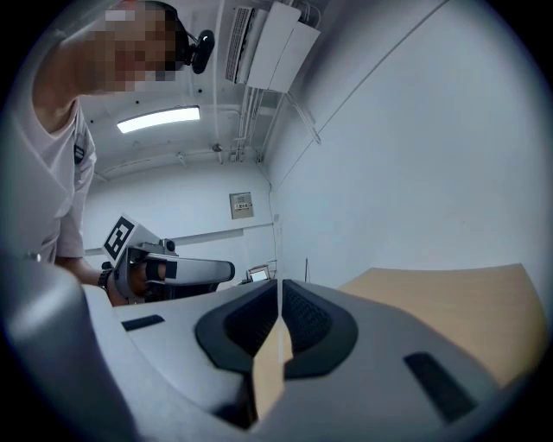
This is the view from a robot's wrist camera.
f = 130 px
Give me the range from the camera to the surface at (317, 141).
Estimated at 46.7 in.

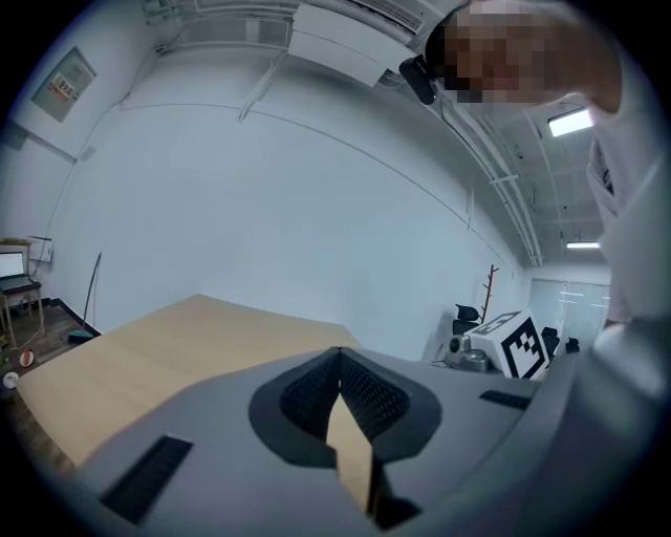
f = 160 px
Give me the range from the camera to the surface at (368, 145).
Estimated at 43.2 in.

